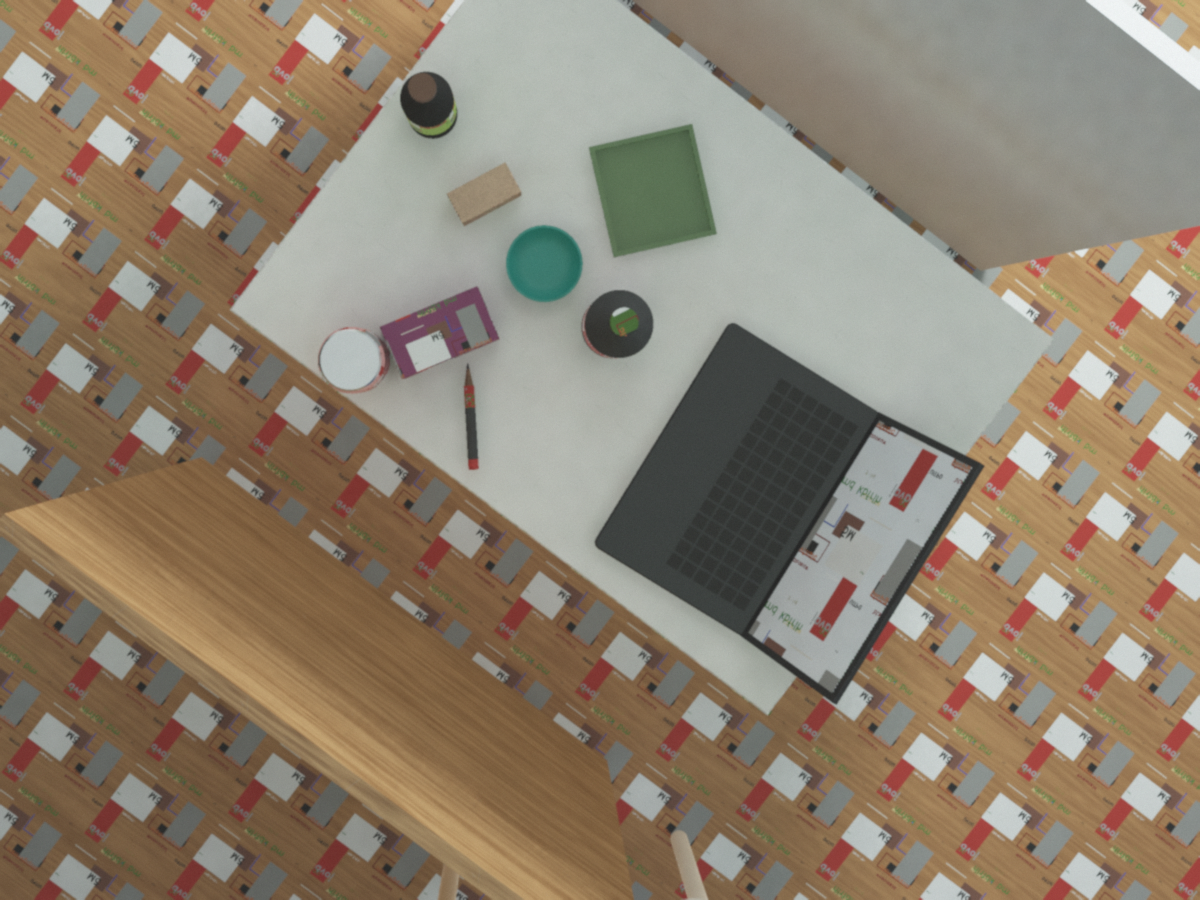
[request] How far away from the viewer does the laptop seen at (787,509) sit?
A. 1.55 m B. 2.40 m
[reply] B. 2.40 m
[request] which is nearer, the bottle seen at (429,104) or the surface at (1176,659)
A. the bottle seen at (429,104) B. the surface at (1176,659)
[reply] A. the bottle seen at (429,104)
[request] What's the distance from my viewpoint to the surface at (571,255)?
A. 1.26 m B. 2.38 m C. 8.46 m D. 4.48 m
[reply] B. 2.38 m
